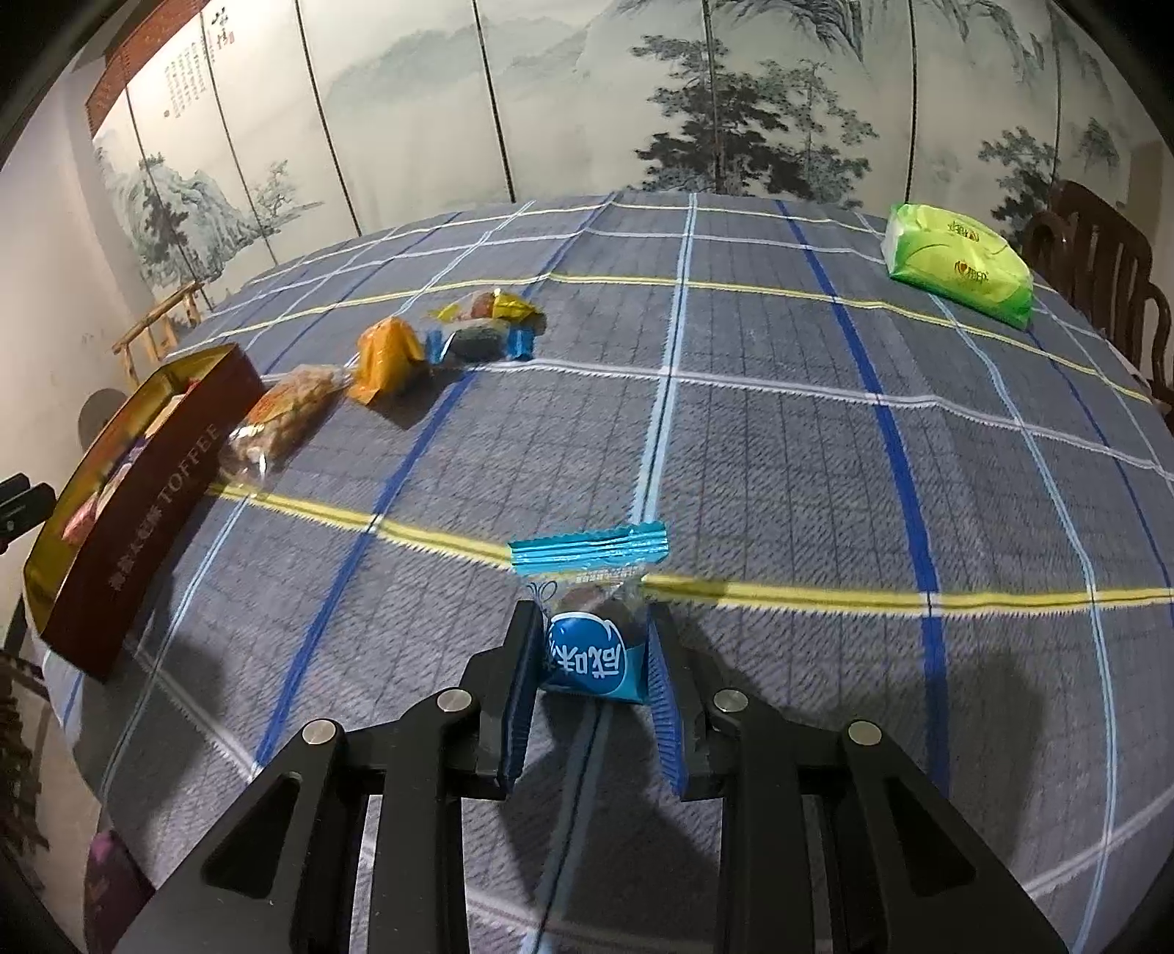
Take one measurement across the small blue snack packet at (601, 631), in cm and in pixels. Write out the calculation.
Physical span ≈ 4.3 cm
Edges: (586, 532), (612, 698)
Span in pixels = √((612 − 586)² + (698 − 532)²) = 168 px
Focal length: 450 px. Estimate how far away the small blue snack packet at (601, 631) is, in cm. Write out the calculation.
Distance = focal length × physical span / span in pixels = 450 × 4.3 / 168 = 11.5 cm
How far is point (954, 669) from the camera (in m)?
0.10
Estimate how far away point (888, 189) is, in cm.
70.2
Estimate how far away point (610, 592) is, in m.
0.11
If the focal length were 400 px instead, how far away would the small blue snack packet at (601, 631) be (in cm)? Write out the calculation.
Distance = focal length × physical span / span in pixels = 400 × 4.3 / 168 = 10.2 cm
